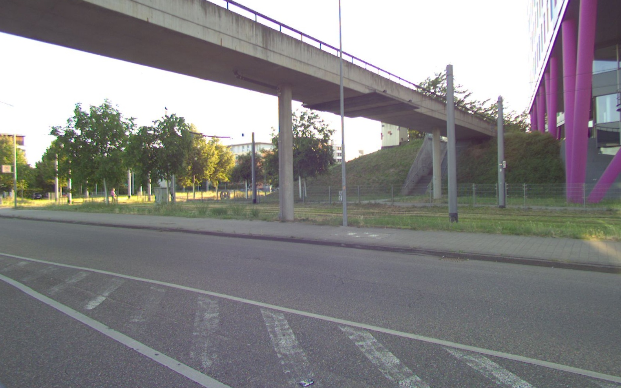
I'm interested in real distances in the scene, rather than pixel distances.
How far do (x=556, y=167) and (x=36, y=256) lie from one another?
34528 mm

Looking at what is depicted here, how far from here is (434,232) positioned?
12.4 meters

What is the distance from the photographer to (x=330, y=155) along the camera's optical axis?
1325 inches

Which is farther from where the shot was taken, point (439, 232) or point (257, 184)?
point (257, 184)

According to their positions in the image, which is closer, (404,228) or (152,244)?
(152,244)

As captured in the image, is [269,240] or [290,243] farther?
[269,240]

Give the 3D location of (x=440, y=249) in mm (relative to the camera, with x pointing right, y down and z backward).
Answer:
(3076, 1270, -9460)

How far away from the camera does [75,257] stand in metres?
8.67

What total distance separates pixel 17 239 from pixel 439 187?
1096 inches

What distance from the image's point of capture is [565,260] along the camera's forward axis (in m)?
7.97

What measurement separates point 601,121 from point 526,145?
22.1 ft

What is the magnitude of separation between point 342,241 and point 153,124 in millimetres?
16700

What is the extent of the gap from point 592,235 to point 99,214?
77.7 feet

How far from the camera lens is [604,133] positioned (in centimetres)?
3122

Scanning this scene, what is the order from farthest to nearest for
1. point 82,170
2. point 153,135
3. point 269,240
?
point 82,170
point 153,135
point 269,240

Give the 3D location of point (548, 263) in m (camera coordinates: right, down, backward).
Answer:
(4.74, 1.34, -8.07)

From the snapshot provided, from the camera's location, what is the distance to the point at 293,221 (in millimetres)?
17156

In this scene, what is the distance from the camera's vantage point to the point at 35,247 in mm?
10249

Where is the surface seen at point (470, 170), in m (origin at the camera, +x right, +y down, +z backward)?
(14.51, -2.07, -36.07)

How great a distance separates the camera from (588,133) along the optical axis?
2300cm

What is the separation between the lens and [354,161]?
46.5m

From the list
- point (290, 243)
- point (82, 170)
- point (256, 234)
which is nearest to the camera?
point (290, 243)

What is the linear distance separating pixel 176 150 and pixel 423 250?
58.2 ft
